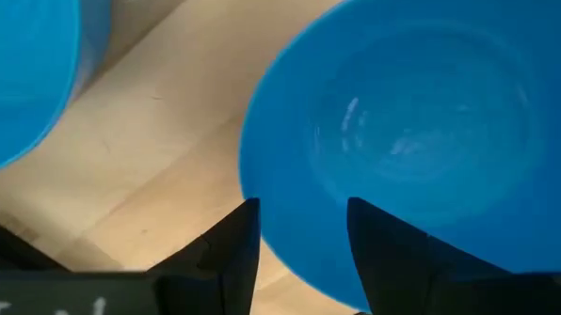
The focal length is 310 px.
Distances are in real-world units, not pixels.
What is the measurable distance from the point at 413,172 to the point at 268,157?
7.2 centimetres

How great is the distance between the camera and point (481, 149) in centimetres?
13.6

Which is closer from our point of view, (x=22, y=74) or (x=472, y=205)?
(x=22, y=74)

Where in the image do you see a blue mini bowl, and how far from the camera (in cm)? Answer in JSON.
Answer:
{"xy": [417, 149], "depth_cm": 13.7}

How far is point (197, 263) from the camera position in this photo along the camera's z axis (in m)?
0.061

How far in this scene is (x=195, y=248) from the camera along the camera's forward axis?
0.067 metres

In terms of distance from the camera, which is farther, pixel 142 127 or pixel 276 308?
pixel 276 308

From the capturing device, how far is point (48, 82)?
0.118 meters

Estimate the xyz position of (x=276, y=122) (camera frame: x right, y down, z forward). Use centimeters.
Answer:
(-0.2, -1.3, 11.4)

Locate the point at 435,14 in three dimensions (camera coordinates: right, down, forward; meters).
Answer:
(0.054, -0.050, 0.107)

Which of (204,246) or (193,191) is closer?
(204,246)

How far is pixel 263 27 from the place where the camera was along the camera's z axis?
0.387 ft

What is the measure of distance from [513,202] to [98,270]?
8.33 inches

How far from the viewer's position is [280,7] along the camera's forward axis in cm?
11.5

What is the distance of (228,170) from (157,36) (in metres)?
0.064

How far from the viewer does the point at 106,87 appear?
12.3 cm

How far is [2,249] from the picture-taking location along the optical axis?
14.4 centimetres

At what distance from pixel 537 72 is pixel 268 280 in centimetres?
16.2
